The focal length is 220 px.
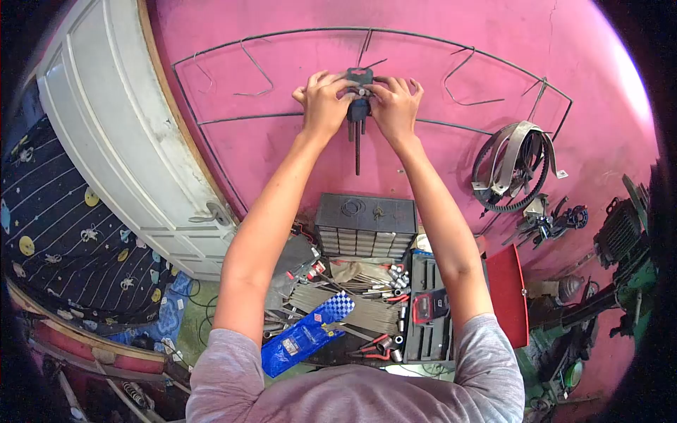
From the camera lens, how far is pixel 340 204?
0.647m

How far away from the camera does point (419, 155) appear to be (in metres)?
0.343

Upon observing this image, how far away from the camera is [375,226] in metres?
0.612

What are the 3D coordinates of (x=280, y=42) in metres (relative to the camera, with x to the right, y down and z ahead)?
(-0.109, -0.355, 0.341)

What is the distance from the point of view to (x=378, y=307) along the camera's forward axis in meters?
0.645

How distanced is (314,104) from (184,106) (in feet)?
1.312

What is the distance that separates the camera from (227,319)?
0.223 meters

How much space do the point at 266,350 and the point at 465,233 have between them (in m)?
0.613

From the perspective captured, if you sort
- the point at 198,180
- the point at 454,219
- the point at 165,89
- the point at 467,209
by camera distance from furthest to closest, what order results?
1. the point at 467,209
2. the point at 198,180
3. the point at 165,89
4. the point at 454,219

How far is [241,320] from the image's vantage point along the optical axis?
0.735 ft

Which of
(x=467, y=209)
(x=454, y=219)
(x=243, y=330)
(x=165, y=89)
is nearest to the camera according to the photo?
(x=243, y=330)

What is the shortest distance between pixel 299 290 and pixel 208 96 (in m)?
0.650

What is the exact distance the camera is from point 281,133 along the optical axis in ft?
1.815

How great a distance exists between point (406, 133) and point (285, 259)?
21.32 inches

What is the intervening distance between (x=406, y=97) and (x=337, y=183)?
396mm

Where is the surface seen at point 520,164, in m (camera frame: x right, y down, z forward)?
(0.439, -0.112, 0.358)

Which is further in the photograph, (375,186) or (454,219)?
(375,186)

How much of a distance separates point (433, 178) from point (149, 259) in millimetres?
1819

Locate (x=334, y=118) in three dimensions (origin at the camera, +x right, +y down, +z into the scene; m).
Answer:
(0.004, -0.159, 0.345)

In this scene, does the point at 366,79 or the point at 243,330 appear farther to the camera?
the point at 366,79

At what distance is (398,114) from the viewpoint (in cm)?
33.6

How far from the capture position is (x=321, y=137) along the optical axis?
34.1 centimetres

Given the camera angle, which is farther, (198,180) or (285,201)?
(198,180)
